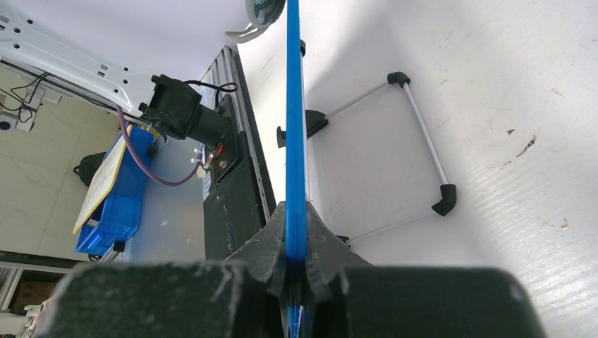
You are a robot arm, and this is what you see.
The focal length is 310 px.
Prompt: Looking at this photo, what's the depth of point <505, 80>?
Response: Point <505, 80> has a depth from the camera of 233 mm.

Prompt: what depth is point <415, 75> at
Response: Point <415, 75> sits 296 mm from the camera.

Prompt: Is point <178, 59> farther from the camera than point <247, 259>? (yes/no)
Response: yes

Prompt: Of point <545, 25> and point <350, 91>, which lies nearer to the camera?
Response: Between point <545, 25> and point <350, 91>, the lens is nearest to point <545, 25>.

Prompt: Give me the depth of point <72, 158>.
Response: Along the camera's viewing axis, point <72, 158> is 2623 mm out.

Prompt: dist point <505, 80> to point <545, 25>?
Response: The vector from point <505, 80> to point <545, 25> has a length of 47 mm.

